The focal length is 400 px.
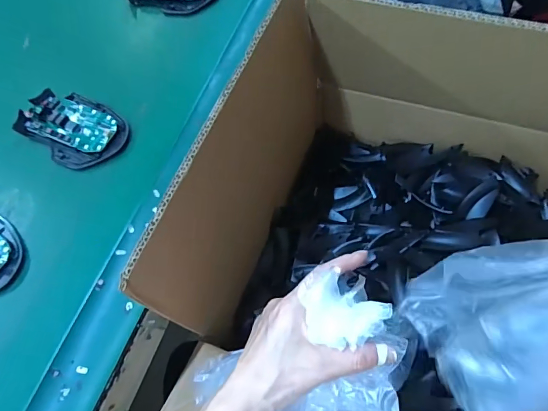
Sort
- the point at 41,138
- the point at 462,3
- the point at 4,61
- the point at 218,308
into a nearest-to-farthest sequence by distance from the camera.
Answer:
1. the point at 41,138
2. the point at 218,308
3. the point at 4,61
4. the point at 462,3

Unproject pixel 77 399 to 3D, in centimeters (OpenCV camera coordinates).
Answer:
(-14.5, 14.4, 28.9)

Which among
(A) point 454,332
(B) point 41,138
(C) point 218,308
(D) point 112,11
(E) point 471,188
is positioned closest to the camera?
(A) point 454,332

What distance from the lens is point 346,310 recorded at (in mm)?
274

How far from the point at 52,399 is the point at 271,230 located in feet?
0.984

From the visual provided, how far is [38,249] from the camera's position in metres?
0.353

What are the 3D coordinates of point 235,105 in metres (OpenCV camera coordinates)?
(-0.043, -0.111, 0.449)

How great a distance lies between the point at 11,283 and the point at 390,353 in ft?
1.036

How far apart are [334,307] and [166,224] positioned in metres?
0.204

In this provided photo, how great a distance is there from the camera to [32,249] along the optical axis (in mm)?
354

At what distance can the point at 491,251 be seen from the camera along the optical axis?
24.0 centimetres

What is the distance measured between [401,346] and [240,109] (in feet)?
0.985

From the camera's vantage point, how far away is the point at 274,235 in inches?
20.34

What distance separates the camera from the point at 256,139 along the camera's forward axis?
0.483 m

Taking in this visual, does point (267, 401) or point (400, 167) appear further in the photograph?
point (400, 167)

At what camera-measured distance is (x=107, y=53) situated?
814mm

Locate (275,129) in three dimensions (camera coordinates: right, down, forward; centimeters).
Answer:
(0.2, -9.4, 49.8)

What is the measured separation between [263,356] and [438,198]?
1.154ft

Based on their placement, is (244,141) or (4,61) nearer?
(244,141)

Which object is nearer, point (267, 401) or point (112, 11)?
point (267, 401)

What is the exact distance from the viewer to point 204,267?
441 millimetres

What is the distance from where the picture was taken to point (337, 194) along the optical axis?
0.566 m
